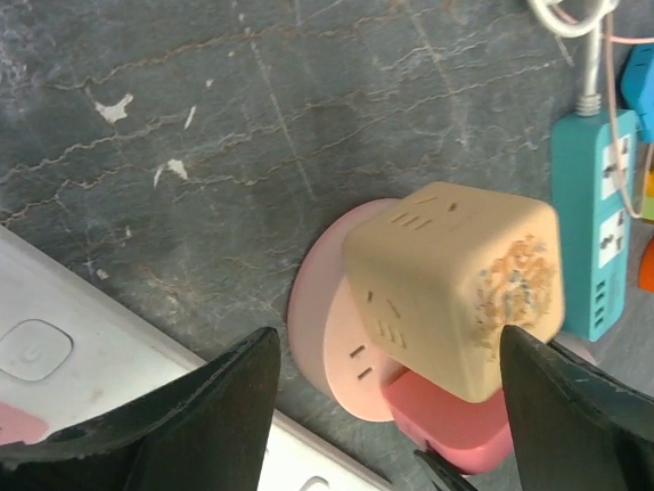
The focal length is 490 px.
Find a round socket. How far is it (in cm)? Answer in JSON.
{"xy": [344, 365], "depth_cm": 20.0}
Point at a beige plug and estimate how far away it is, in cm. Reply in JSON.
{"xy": [451, 256], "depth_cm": 14.4}
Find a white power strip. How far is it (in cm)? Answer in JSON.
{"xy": [32, 356], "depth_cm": 12.6}
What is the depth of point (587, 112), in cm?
29.6
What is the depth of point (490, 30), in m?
0.242
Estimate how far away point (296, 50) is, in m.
0.180
